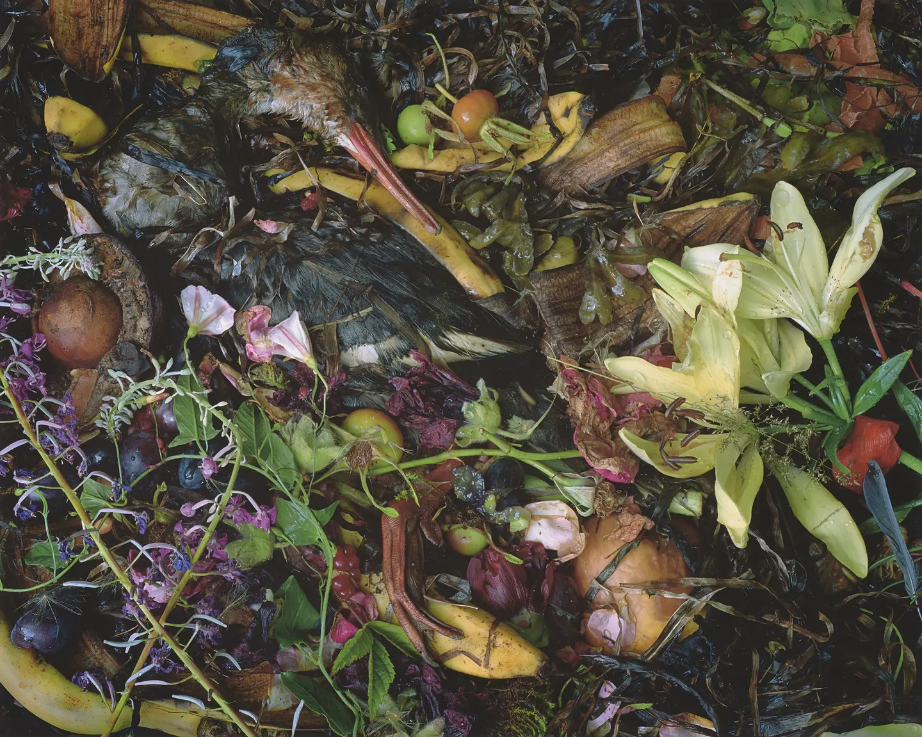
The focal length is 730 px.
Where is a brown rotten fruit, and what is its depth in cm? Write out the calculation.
Position in the image: (627, 571)
Edges: (627, 506), (629, 652)
Size in pixels = sqrt((629 - 627)^2 + (652 - 506)^2) = 146 px
True size: about 7.9 cm
Depth = focal length * true size / size in pixels = 730 * 7.9 / 146 = 39.5 cm
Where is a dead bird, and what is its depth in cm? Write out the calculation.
Position in the image: (226, 93)
Edges: (94, 187), (365, 85)
Size in pixels = sqrt((365 - 94)^2 + (187 - 85)^2) = 290 px
True size: about 15.5 cm
Depth = focal length * true size / size in pixels = 730 * 15.5 / 290 = 39.0 cm
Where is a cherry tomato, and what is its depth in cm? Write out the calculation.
Position in the image: (376, 431)
Edges: (349, 413), (402, 447)
Size in pixels = sqrt((402 - 349)^2 + (447 - 413)^2) = 63 px
True size: about 3.4 cm
Depth = focal length * true size / size in pixels = 730 * 3.4 / 63 = 39.4 cm
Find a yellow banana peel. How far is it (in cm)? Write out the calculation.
Position in the image: (404, 221)
Edges: (270, 171), (502, 289)
Size in pixels = sqrt((502 - 270)^2 + (289 - 171)^2) = 260 px
True size: about 14.7 cm
Depth = focal length * true size / size in pixels = 730 * 14.7 / 260 = 41.3 cm
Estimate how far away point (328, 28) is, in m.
0.397
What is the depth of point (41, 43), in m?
0.383
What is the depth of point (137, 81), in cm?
38.8
